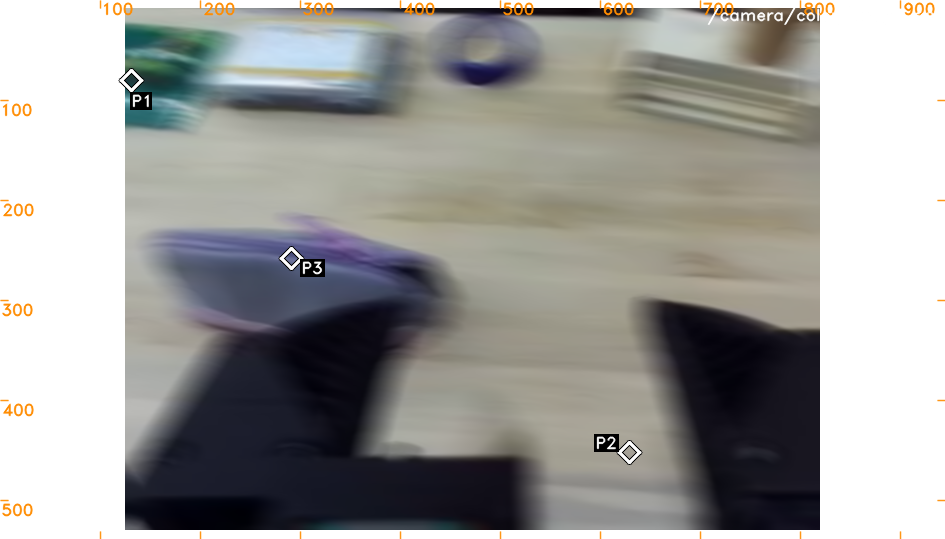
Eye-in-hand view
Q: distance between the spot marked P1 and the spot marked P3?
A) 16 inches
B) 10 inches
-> A) 16 inches
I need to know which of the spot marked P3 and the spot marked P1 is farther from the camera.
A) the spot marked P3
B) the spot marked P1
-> B) the spot marked P1
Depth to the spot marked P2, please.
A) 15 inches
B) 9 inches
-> A) 15 inches
